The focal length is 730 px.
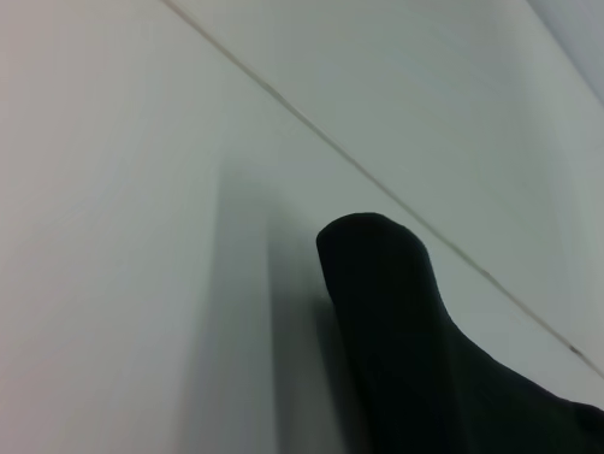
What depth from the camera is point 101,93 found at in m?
0.23

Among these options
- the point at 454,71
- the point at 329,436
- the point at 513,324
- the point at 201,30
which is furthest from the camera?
the point at 454,71

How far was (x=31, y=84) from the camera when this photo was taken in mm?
203

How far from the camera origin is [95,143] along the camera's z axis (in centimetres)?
21.2

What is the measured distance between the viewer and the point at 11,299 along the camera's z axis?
167 millimetres

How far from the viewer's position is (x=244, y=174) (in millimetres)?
265

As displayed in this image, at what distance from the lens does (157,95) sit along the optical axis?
246 millimetres

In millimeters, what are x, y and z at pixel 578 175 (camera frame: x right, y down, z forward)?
(268, -50, 716)

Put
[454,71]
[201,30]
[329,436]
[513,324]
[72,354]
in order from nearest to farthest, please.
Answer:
[72,354] → [329,436] → [201,30] → [513,324] → [454,71]

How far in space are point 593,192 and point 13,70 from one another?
2.137 ft

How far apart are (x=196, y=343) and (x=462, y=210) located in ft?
0.83

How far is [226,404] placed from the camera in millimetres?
204

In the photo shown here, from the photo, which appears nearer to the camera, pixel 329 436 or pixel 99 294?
pixel 99 294

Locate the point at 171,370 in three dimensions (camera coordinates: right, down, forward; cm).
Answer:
(-3.4, 3.8, 19.4)

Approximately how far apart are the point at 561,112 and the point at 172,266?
67.4cm

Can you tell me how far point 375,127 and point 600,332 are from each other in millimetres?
269

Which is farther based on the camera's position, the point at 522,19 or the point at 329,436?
the point at 522,19

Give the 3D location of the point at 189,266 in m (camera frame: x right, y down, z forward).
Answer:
(-0.033, 0.012, 0.218)

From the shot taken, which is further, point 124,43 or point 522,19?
point 522,19

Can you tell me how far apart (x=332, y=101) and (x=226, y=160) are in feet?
0.35

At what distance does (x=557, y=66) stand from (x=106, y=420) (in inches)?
33.52

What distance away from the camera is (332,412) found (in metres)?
0.24

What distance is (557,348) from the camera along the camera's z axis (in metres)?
0.45
